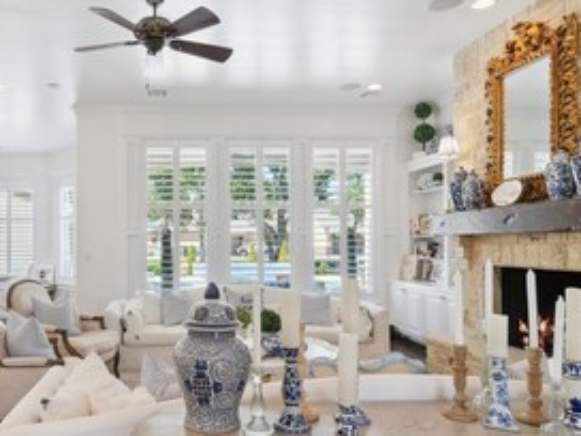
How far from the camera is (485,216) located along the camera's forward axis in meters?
4.46

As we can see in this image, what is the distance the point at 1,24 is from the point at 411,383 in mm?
3642

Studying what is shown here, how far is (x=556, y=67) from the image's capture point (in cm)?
403

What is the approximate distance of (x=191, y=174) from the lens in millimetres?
6380

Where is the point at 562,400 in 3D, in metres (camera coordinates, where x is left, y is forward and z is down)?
(-0.75, 1.73, 0.53)

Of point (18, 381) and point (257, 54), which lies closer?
point (18, 381)

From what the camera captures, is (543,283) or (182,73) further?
(182,73)

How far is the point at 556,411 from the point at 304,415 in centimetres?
72

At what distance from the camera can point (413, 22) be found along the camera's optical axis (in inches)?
172

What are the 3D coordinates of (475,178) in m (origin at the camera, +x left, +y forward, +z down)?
(-1.38, 4.66, -0.30)

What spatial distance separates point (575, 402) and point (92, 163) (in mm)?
5494

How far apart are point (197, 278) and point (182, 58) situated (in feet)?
8.90

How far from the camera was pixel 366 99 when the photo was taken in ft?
21.7

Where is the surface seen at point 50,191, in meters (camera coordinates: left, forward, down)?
(4.33, 8.93, -0.48)

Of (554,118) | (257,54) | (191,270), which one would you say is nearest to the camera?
(554,118)

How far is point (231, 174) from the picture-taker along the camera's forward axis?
6494 mm

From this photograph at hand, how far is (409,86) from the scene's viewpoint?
6.19 meters

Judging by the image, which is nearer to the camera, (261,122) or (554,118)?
(554,118)

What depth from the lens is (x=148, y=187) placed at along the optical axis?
246 inches

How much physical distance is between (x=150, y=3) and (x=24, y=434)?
2637 millimetres

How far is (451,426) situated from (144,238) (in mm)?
5016

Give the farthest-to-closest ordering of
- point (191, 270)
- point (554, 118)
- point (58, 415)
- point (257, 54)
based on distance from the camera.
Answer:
point (191, 270), point (257, 54), point (554, 118), point (58, 415)

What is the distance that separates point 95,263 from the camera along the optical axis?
597 centimetres
